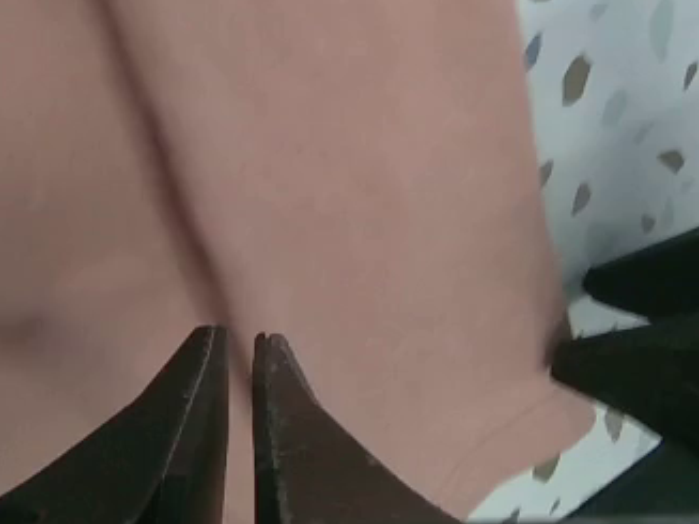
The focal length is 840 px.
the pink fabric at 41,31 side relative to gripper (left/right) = left
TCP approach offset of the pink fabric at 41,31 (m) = 0.057
